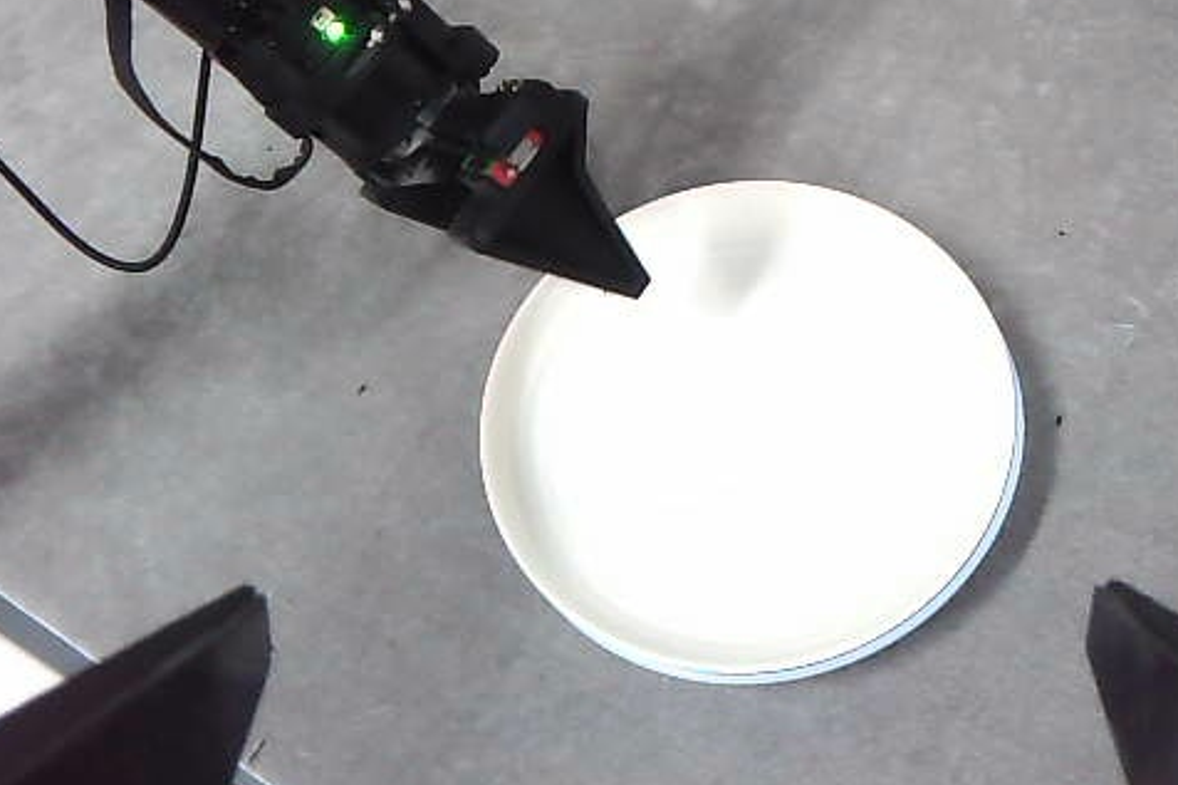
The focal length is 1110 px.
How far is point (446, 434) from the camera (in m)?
0.480
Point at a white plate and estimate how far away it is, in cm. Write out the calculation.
Pixel: (751, 427)
Edges: (548, 600), (961, 269)
Apparent span = √((961 − 548)² + (600 − 269)²) = 529 px
Real span ≈ 20.1 cm
Distance = focal length × real span / apparent span = 1110 × 20.1 / 529 = 42.2 cm
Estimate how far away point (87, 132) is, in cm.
64.4
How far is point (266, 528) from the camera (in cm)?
47.7
